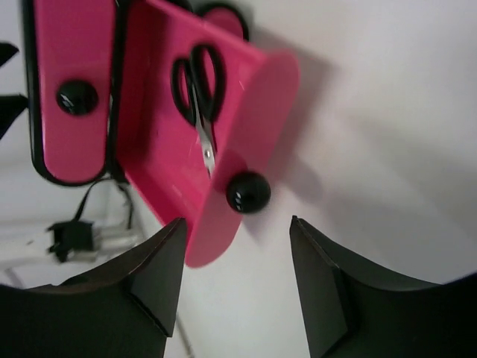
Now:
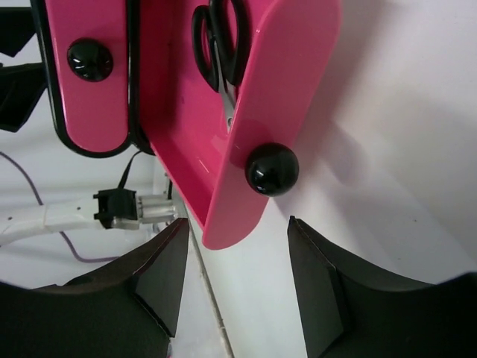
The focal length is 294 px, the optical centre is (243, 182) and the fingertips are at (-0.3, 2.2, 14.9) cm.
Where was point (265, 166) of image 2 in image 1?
[243, 189]
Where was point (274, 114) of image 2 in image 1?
[251, 148]
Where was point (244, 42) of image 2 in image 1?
[221, 89]
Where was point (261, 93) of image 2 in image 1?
[243, 132]
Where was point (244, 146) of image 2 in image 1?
[225, 172]
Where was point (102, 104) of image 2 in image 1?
[82, 137]
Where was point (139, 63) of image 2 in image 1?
[119, 100]
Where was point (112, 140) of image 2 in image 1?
[89, 169]
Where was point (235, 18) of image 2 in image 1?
[212, 69]
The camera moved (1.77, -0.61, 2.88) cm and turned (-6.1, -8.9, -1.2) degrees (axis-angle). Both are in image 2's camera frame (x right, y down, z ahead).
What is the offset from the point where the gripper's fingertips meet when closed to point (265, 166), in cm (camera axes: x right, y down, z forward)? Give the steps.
Same point in image 1: (243, 189)
Lens distortion: small
Without the rotation = (243, 189) rotated by (6.1, 8.9, 1.2) degrees = (289, 158)
Disparity in x = 289 - 265 = 24 px
Pixels from centre = 289 - 243 = 46 px
Depth = (focal length * move right - pixels from centre * move ahead) / disparity = (294 * 1.77 - 46 * 2.88) / 24 = (520.38 - 132.48) / 24 = 387.9 / 24 = 16.2 cm
Right of the camera = (x - centre x) * depth / focal length = (265 - 243) * 16.2 / 294 = 1.2 cm
Down from the camera = (y - centre y) * depth / focal length = (166 - 182) * 16.2 / 294 = -0.9 cm
From the fingertips = (right, down, depth) - fingertips = (1.2, -0.9, 16.2) - (-0.3, 2.2, 14.9) = (1.5, -3.1, 1.3) cm
Would the fingertips close on that exact spot? no
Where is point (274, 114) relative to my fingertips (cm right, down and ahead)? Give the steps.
Same point in image 1: (251, 148)
Lens distortion: small
Without the rotation = (251, 148) rotated by (6.1, 8.9, 1.2) degrees = (299, 116)
Disparity in x = 299 - 274 = 25 px
Pixels from centre = 299 - 243 = 56 px
Depth = (focal length * move right - pixels from centre * move ahead) / disparity = (294 * 1.77 - 56 * 2.88) / 25 = (520.38 - 161.28) / 25 = 359.1 / 25 = 14.4 cm
Right of the camera = (x - centre x) * depth / focal length = (274 - 243) * 14.4 / 294 = 1.5 cm
Down from the camera = (y - centre y) * depth / focal length = (114 - 182) * 14.4 / 294 = -3.3 cm
From the fingertips = (right, down, depth) - fingertips = (1.5, -3.3, 14.4) - (-0.3, 2.2, 14.9) = (1.8, -5.5, -0.5) cm
Would the fingertips close on that exact spot? no
